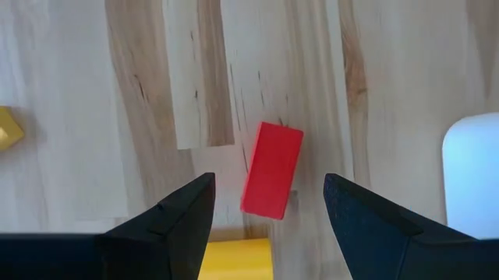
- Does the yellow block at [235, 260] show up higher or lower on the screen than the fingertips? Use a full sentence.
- The yellow block at [235, 260] is lower in the photo.
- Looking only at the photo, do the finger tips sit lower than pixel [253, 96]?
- Yes.
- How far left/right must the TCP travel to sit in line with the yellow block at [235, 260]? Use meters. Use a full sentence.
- The arm's lateral step to align the jaws with the yellow block at [235, 260] is 0.021 m left.
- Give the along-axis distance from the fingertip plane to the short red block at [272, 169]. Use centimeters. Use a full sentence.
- Along the tool axis, the short red block at [272, 169] sits beyond the tool tip by 5.3 cm.
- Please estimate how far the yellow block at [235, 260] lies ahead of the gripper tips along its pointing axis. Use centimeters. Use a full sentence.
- The along-axis distance from the fingertips to the yellow block at [235, 260] works out to 3.9 cm.
